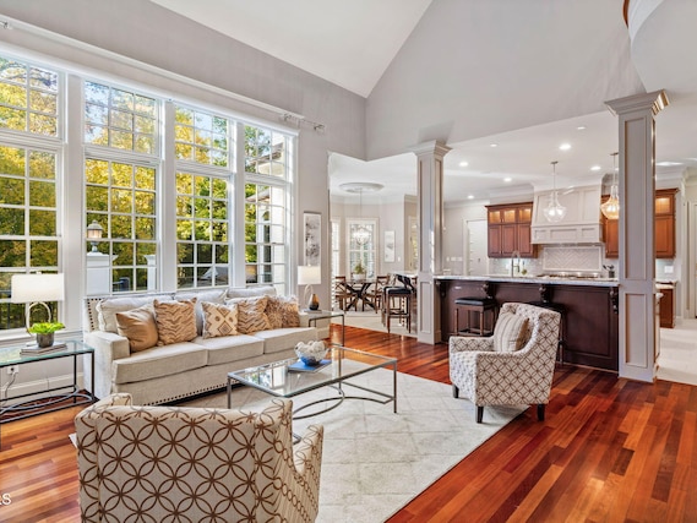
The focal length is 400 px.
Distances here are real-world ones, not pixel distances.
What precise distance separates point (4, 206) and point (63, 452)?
7.59ft

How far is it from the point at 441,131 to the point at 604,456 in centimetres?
459

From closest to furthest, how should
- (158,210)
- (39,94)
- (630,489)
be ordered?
(630,489)
(39,94)
(158,210)

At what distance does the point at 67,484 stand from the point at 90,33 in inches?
159

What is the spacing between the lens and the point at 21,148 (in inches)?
148

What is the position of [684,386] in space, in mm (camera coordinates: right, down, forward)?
(3326, 1237, 3843)

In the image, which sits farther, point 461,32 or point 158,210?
point 461,32

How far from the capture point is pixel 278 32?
5329 millimetres

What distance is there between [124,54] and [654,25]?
4836mm

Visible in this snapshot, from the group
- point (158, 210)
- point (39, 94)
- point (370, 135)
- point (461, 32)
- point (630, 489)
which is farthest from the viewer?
point (370, 135)

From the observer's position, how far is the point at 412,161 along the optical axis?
6840 millimetres

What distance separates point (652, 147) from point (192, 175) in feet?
16.7

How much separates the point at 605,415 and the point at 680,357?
2759 millimetres

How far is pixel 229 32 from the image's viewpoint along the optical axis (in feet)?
16.8

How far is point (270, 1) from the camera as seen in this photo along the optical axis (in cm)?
496

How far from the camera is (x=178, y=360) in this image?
3485mm

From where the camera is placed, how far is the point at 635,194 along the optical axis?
13.2 feet

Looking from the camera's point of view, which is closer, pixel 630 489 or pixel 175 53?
pixel 630 489

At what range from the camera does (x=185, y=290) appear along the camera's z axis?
15.9ft

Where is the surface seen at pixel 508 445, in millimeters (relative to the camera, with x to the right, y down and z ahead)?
(1098, 1255, 2695)

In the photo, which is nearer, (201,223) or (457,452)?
(457,452)

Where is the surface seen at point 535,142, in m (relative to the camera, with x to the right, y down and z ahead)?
(2.71, -1.72, 5.68)

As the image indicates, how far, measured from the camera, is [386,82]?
658 centimetres
